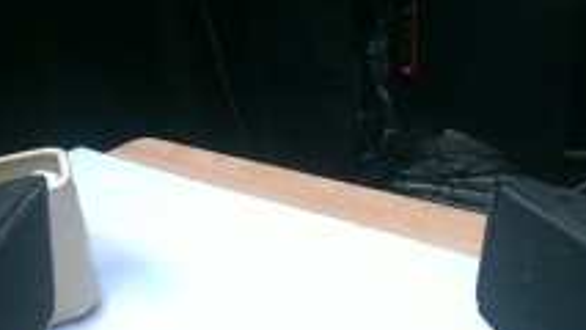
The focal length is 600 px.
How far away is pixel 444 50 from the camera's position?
223.5cm

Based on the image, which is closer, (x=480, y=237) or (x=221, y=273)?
(x=221, y=273)

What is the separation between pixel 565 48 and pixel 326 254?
1.484 metres

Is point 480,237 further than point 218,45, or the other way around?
point 218,45

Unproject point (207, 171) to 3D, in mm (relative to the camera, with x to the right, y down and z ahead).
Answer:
(-99, 8, 680)

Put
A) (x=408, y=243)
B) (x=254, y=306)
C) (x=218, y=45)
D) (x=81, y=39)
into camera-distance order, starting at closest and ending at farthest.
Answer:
(x=254, y=306) → (x=408, y=243) → (x=81, y=39) → (x=218, y=45)

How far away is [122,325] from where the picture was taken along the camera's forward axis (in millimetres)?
402

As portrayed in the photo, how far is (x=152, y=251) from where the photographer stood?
0.491m

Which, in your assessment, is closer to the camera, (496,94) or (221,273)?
(221,273)

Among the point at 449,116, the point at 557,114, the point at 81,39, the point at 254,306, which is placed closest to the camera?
the point at 254,306

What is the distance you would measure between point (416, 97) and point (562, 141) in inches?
24.20

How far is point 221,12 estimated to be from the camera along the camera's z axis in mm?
1520

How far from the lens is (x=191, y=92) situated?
154.9 cm

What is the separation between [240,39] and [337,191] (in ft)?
3.201

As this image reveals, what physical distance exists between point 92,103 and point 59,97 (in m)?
0.098

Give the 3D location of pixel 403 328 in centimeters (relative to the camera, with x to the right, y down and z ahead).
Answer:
(6.9, 10.5, 39.6)

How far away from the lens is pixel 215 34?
155.1cm

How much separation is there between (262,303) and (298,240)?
0.090 m

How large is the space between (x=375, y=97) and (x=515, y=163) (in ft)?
1.903

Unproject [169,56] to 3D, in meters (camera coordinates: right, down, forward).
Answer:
(-0.315, -0.276, 1.490)

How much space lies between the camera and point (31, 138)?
126.0cm

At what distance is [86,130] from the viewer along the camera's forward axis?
4.569ft

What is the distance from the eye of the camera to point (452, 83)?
2232 millimetres
